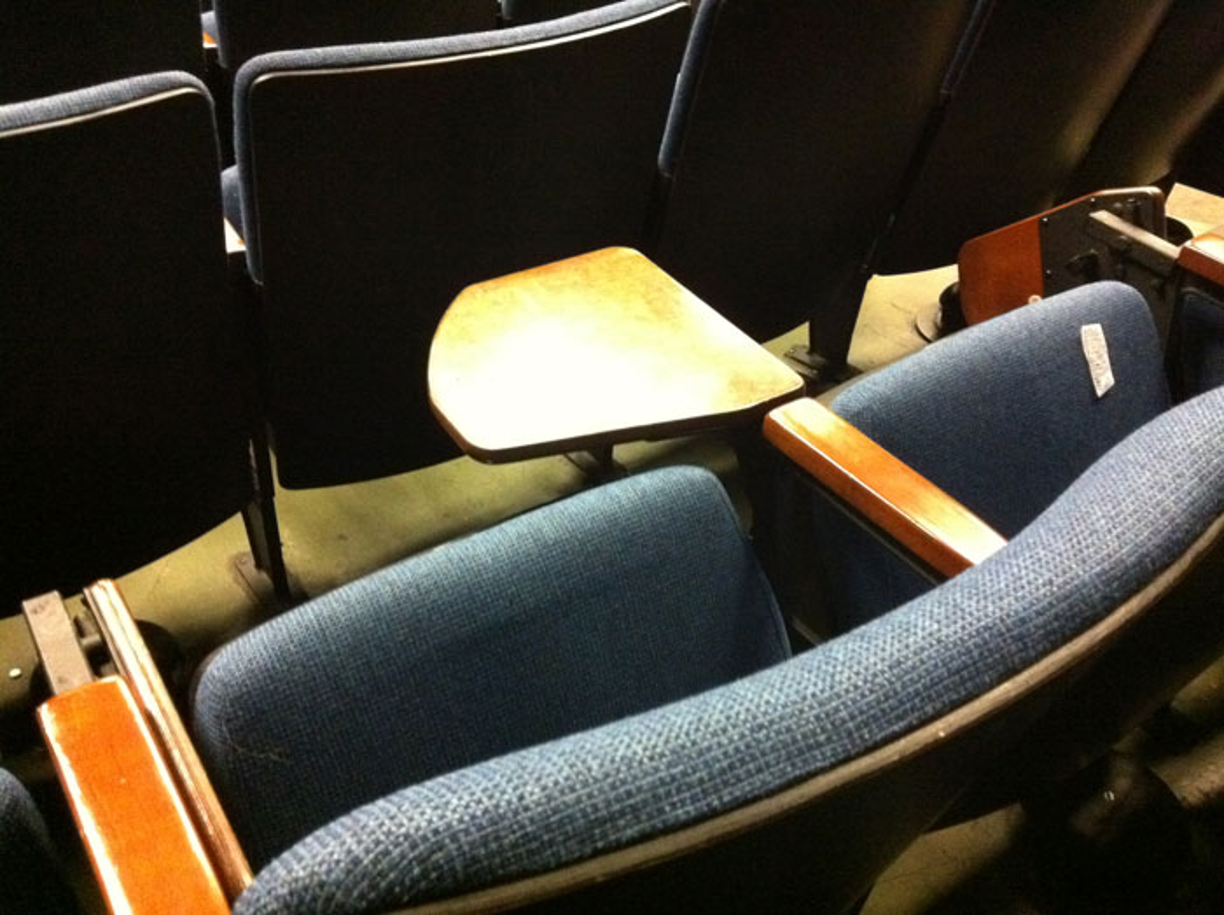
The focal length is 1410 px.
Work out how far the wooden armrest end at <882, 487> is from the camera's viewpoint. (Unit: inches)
Around 45.1 inches

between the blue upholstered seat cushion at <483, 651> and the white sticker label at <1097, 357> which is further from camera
The white sticker label

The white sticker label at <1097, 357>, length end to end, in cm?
Around 7.0 centimetres

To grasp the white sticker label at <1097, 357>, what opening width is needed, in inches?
Around 0.9 inches

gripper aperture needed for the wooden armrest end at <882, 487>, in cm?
Around 5.3 centimetres

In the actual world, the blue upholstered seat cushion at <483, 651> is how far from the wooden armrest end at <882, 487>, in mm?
Around 346 millimetres

